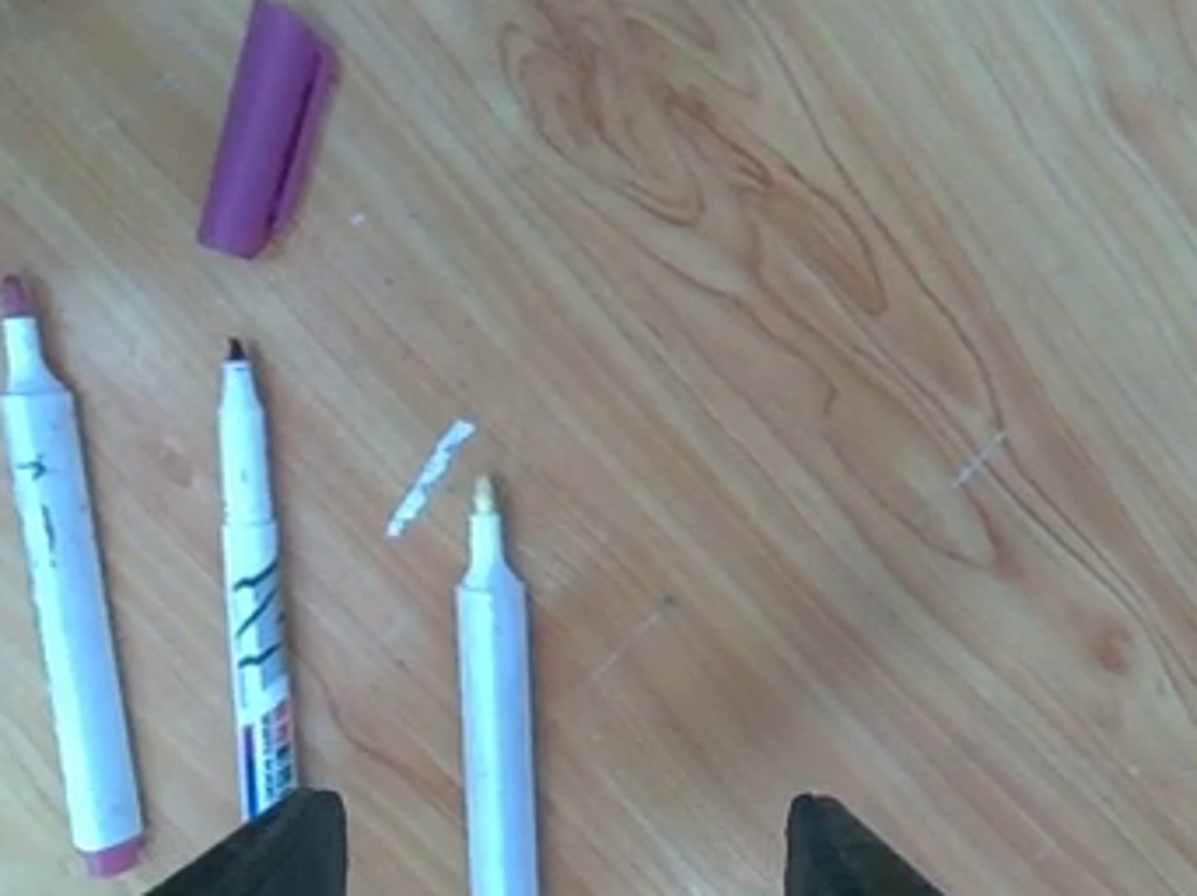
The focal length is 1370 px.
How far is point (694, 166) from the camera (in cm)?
24.3
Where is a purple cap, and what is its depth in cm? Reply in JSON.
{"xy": [285, 75], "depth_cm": 23.0}
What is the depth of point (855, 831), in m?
0.131
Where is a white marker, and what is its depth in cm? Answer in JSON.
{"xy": [36, 407], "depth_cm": 24.2}
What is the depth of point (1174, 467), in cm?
25.7
